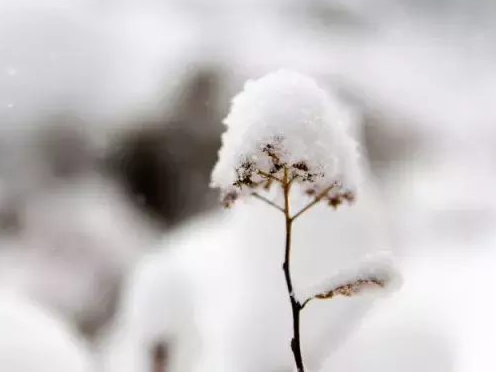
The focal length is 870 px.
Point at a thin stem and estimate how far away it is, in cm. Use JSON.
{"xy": [313, 202], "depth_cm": 30.4}
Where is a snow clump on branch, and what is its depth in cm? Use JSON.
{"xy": [286, 140], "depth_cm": 30.7}
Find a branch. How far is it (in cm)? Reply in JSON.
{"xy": [288, 279], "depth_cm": 29.4}
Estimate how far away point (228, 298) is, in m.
0.388
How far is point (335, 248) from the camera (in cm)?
37.8
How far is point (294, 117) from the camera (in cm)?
31.2
